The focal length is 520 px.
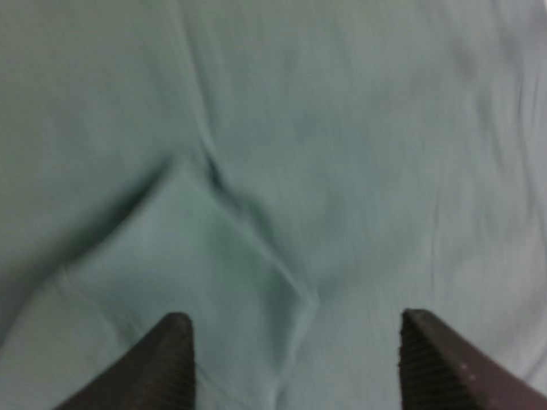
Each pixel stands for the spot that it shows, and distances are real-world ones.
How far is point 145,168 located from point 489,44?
156mm

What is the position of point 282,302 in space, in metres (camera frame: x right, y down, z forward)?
(0.004, 0.043, 0.225)

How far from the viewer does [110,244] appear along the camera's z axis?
22.0 cm

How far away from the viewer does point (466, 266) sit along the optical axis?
0.750 feet

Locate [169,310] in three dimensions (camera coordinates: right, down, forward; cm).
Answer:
(-4.5, 4.5, 22.3)

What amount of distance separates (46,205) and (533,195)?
21.0 centimetres

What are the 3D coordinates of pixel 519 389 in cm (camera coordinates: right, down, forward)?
(3.9, 2.9, 8.0)

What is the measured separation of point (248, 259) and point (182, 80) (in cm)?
8.1

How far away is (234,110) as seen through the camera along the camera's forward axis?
21.9cm

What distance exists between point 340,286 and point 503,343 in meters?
0.079

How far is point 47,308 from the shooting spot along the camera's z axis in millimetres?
220

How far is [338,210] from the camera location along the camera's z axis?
22.4 centimetres

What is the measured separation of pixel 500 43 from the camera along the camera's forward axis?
223 millimetres

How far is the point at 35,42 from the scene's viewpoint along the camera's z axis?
21.2 cm

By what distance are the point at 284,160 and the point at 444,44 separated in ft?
0.275

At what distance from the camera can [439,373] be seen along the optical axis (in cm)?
9.3

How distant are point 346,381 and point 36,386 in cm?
13.4

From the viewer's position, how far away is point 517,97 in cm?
22.5
